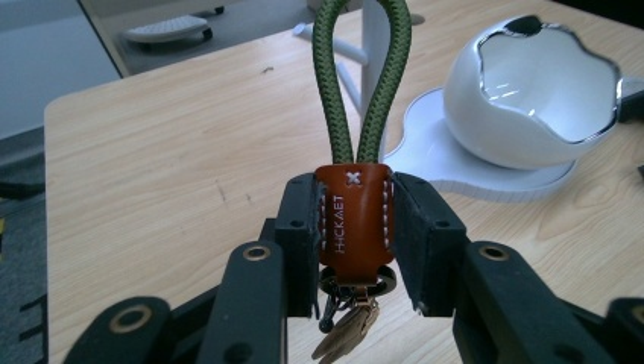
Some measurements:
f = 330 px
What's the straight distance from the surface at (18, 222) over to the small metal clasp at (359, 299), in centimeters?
157.7
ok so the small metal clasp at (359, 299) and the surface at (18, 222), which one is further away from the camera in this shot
surface at (18, 222)
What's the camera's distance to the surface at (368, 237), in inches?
3.8
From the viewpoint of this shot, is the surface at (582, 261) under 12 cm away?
nope
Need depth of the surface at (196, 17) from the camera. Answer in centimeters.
175.1
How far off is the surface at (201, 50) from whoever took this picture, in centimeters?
172.8
